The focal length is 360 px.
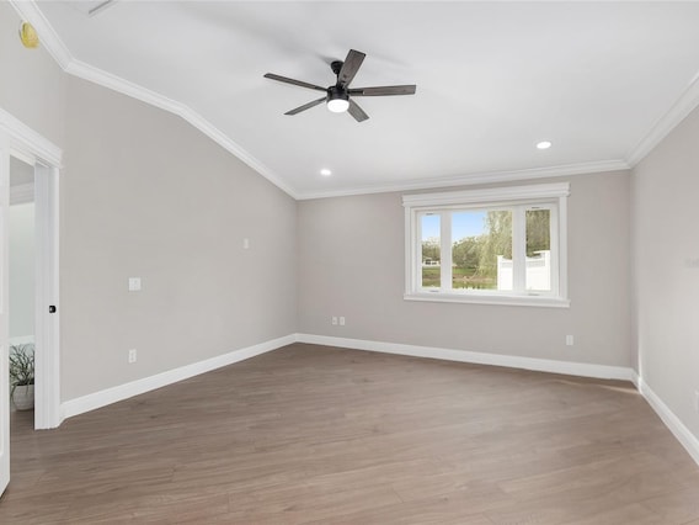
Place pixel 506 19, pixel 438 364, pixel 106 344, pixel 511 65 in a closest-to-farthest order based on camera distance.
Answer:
pixel 506 19 → pixel 511 65 → pixel 106 344 → pixel 438 364

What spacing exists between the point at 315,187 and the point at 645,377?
4.55 meters

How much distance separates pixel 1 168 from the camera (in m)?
1.99

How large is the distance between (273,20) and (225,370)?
144 inches

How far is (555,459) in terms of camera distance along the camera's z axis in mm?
2488

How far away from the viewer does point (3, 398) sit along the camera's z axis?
6.66 ft

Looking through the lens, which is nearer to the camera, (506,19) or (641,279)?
(506,19)

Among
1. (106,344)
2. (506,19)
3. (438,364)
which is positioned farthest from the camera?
(438,364)

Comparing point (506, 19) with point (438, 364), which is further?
point (438, 364)

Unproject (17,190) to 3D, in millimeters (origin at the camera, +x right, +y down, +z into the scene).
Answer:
(-4479, -972, 4729)

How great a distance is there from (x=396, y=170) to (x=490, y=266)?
5.78ft

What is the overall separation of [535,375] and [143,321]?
4.35 metres

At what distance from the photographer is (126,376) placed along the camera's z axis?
3458 millimetres

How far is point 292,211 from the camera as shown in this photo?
5895 millimetres

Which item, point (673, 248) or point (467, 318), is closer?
point (673, 248)

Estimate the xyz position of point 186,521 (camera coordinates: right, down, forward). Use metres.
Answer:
(-0.83, 1.31, 1.81)

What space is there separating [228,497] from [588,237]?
4.37 metres

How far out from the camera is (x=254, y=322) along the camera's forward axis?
16.6 feet

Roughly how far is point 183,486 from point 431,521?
141cm

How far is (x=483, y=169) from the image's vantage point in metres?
4.55

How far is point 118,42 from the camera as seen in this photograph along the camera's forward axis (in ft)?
9.22

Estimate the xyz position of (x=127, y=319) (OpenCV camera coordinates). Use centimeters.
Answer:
(-217, 56, 346)

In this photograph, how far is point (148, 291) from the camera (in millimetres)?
3658
